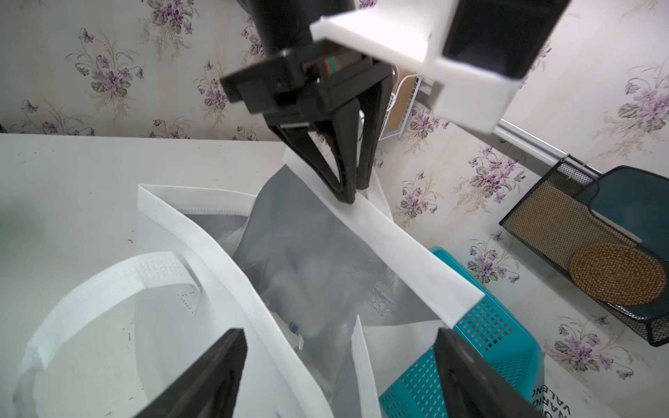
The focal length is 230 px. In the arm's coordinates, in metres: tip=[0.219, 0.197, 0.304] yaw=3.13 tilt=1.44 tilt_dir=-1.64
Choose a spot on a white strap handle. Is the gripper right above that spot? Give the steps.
White strap handle: pixel (150, 270)
Going straight down, the gripper lands at: (301, 392)
Gap right in the picture ~ -0.095 m
Gap up in the picture ~ 0.038 m
Picture right, in the arm's axes = (cos(yaw), sin(yaw)) = (cos(3.13), sin(3.13)) = (-1.000, 0.012)
Picture up, in the arm's axes = (-sin(yaw), cos(yaw)) = (-0.012, -1.000)
Move = gap right * picture right + gap up * picture up = -0.095 * (-1.000, 0.012) + 0.038 * (-0.012, -1.000) = (0.095, -0.039) m
New position = tip + move = (0.219, 0.197) + (0.095, -0.039) = (0.314, 0.158) m
Distance to move = sqrt(0.095**2 + (-0.039)**2) = 0.103 m
Lined up (within 0.02 m)? 0.103 >= 0.02, so no
